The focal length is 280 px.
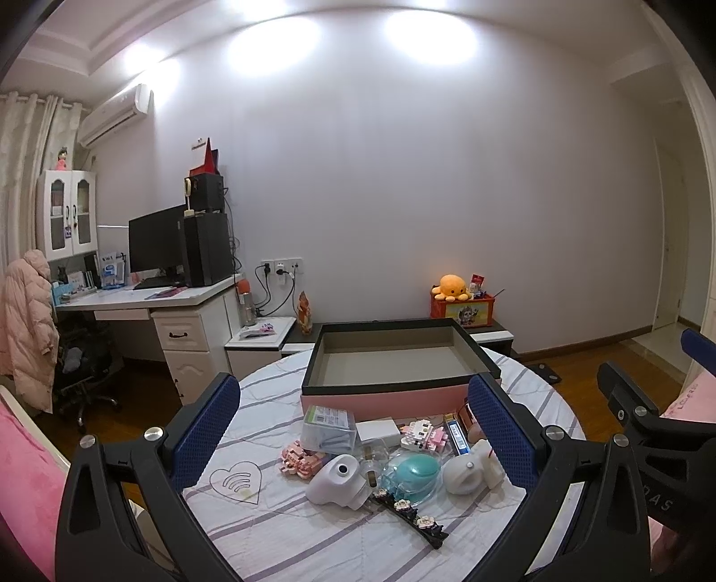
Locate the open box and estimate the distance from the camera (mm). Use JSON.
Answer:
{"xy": [394, 363], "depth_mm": 493}

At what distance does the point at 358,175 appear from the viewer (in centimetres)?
141.1

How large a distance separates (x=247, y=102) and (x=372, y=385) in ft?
5.70

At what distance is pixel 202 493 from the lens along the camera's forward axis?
0.689 feet

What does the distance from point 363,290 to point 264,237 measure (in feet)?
2.12

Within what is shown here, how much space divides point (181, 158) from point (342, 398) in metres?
1.82

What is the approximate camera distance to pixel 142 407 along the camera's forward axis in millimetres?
1302

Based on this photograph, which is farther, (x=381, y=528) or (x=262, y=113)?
(x=262, y=113)

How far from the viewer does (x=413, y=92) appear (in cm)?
126.5

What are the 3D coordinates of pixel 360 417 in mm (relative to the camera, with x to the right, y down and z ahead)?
(12, 166, 348)

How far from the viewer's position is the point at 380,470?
0.24 metres

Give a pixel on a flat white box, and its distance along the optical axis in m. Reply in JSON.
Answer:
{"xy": [378, 432], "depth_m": 0.301}

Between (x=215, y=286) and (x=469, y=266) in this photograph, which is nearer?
(x=215, y=286)

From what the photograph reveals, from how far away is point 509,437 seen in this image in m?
0.07

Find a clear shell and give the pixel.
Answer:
[414,470]

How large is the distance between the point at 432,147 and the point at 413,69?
0.55 metres

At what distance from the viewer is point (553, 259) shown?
4.867 feet

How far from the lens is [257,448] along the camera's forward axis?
29.2 centimetres

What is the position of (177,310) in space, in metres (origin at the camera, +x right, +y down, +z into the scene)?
(-0.773, 0.073, 1.054)

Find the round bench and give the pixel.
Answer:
(278, 528)

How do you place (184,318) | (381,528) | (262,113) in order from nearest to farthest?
(381,528), (184,318), (262,113)
